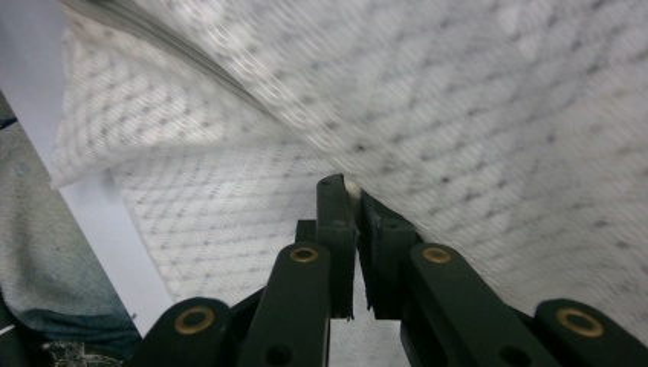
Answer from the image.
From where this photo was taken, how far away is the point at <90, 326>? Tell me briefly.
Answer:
The depth is 20.6 cm.
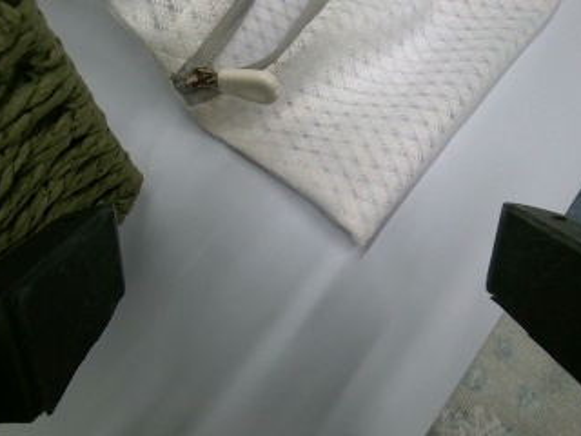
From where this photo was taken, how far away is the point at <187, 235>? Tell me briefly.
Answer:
The depth is 13.1 cm.
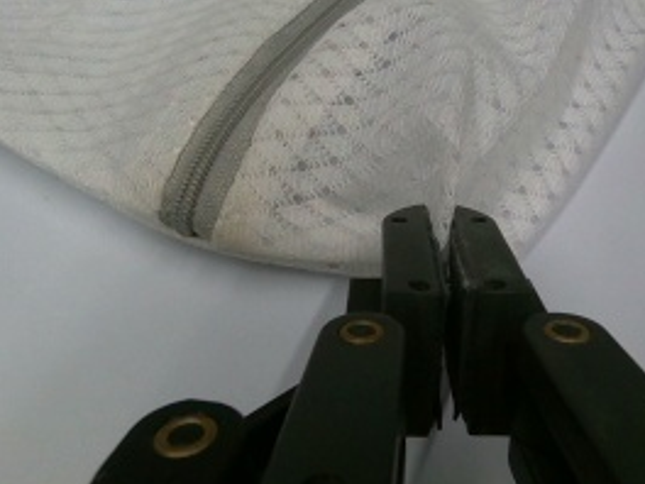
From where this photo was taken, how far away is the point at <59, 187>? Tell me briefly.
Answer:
The depth is 11.2 cm.
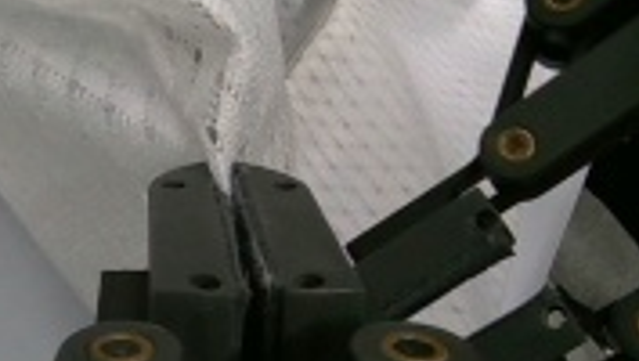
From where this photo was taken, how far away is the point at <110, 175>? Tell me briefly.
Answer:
The depth is 11.8 cm.
